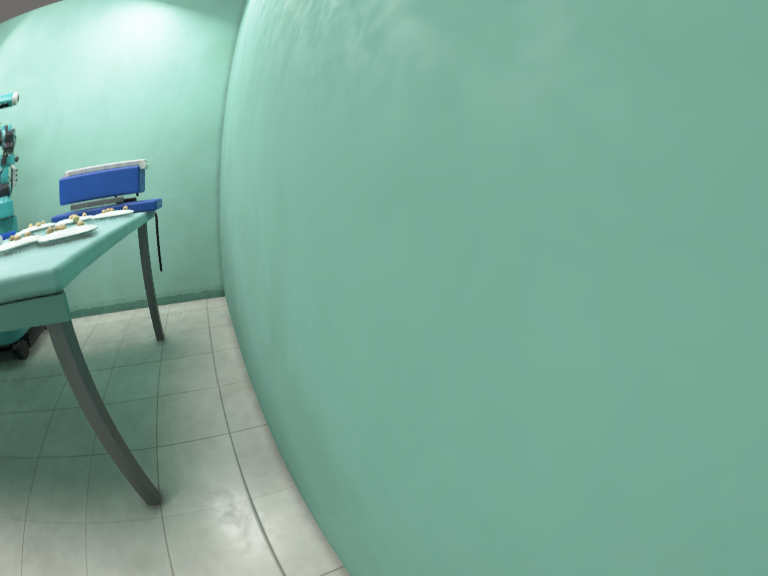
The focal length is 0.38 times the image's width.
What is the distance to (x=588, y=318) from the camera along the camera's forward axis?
85 mm

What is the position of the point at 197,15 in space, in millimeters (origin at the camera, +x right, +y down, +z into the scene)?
(-1325, -1936, 1103)

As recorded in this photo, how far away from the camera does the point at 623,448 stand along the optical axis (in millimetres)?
70

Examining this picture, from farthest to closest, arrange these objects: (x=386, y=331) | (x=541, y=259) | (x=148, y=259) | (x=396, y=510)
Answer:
1. (x=148, y=259)
2. (x=396, y=510)
3. (x=386, y=331)
4. (x=541, y=259)

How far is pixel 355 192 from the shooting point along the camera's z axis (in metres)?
0.204

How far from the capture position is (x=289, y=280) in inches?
14.65

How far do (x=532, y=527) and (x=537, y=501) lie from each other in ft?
0.070

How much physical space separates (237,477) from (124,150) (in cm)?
204.4

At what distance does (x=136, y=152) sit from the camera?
1300mm

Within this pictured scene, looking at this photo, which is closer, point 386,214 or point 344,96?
point 386,214

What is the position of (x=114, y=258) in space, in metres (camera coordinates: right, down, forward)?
(-1.888, -0.207, 1.421)

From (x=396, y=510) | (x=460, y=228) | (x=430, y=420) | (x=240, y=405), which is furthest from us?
(x=240, y=405)

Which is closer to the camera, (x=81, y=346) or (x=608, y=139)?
(x=608, y=139)

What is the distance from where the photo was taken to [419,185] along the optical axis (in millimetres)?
148

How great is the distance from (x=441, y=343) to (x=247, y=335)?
3.087 ft

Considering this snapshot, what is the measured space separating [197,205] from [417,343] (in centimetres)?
211.0

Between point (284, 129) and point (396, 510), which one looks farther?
point (284, 129)

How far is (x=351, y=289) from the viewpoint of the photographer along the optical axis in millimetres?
227

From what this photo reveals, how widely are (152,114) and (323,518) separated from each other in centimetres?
232.4

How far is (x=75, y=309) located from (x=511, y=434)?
2.620 m

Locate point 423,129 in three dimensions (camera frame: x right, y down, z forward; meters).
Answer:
(0.021, -0.084, 0.139)

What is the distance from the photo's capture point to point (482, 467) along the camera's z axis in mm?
131

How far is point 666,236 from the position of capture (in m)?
0.058
